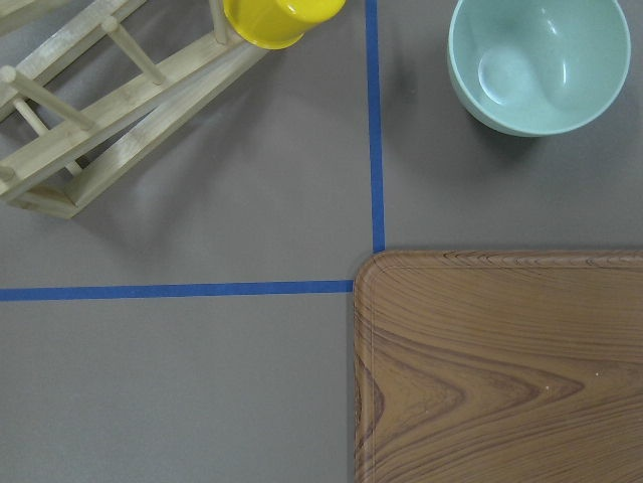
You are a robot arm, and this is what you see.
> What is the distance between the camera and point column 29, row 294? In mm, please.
385mm
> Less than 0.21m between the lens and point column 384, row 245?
no
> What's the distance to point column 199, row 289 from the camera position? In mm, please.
386mm
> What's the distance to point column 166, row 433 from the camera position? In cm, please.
37.9cm
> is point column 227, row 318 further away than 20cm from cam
yes
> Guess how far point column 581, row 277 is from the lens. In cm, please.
37.7cm
